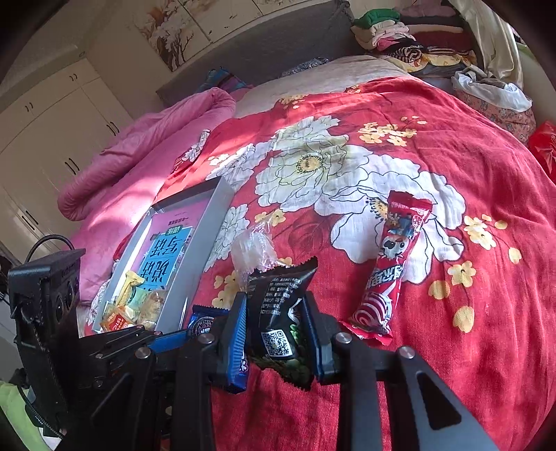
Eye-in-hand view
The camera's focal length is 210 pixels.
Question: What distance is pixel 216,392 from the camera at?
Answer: 14.7 centimetres

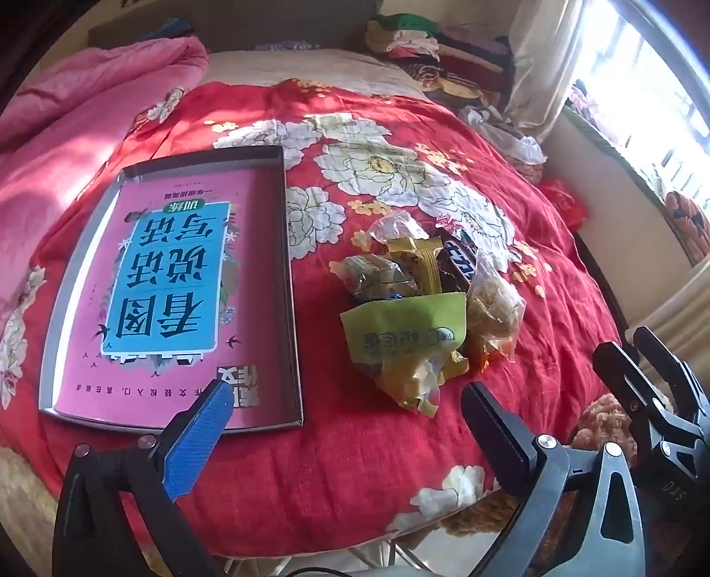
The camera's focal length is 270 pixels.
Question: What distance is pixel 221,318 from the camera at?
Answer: 19.7 centimetres

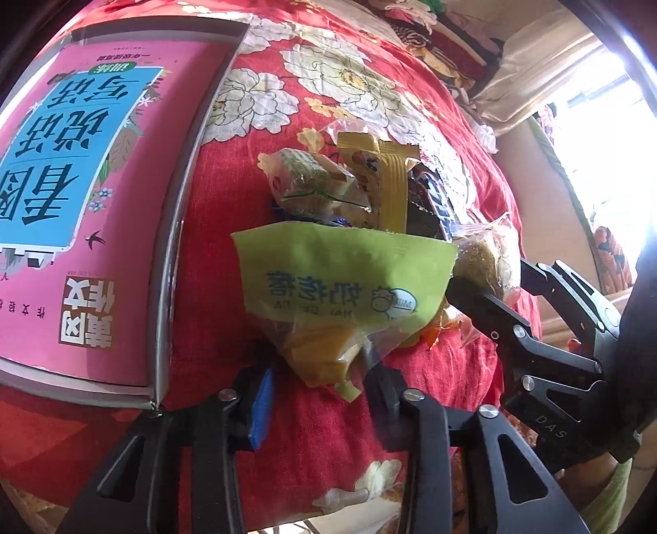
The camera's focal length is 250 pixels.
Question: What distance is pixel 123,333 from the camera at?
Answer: 8.2 centimetres

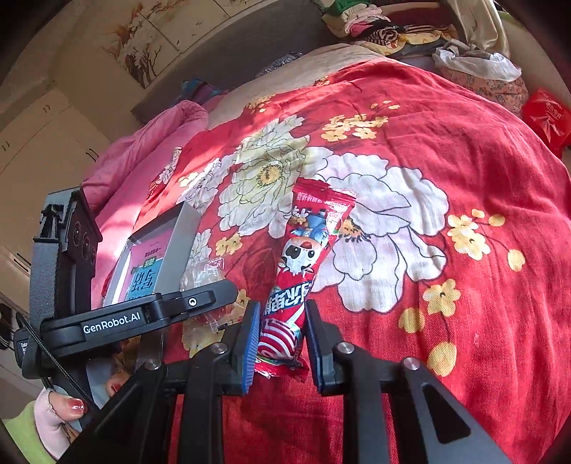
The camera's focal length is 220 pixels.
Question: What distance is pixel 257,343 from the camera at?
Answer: 10.1 centimetres

